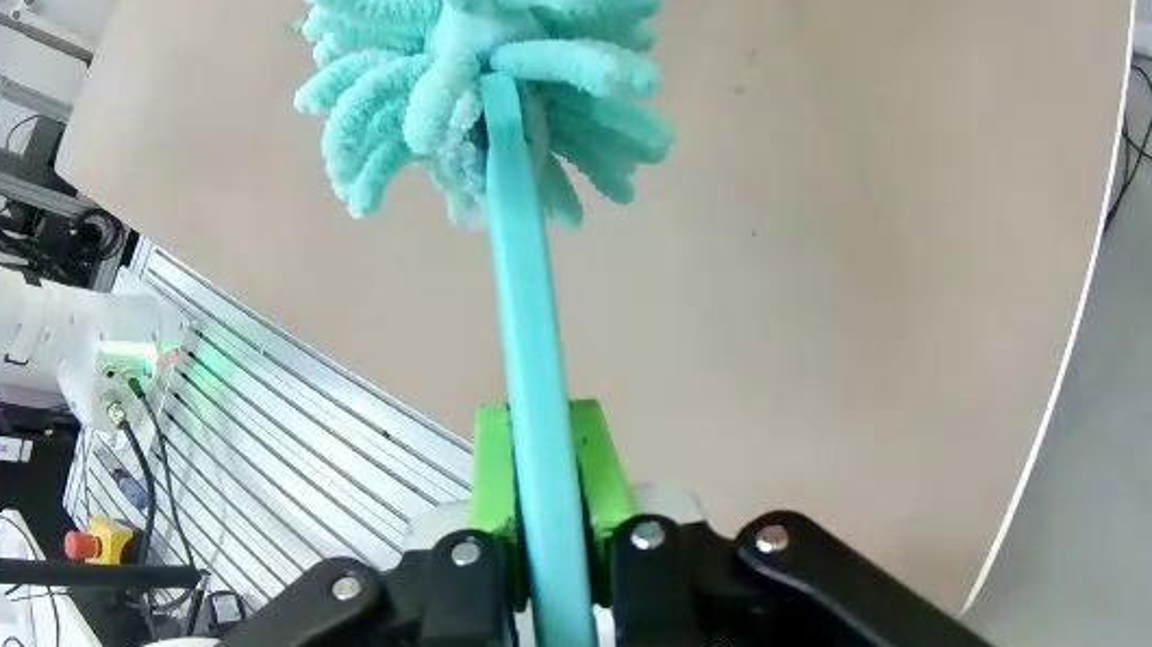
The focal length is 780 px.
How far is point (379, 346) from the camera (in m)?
0.556
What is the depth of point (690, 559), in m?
0.108
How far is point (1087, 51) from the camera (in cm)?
33.7
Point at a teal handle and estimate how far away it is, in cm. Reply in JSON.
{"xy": [542, 446], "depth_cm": 12.6}
